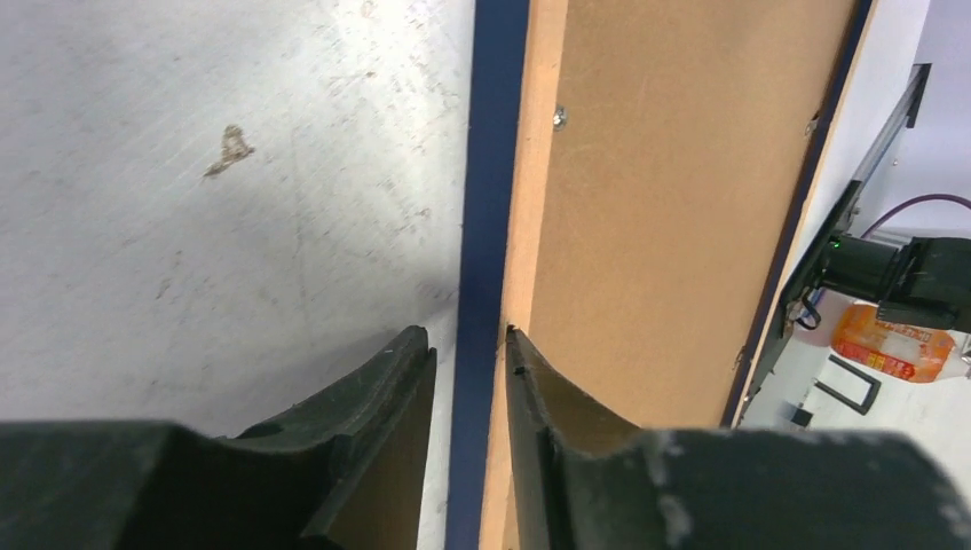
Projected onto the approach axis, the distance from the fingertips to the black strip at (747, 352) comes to fourteen centimetres.
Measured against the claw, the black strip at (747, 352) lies right.
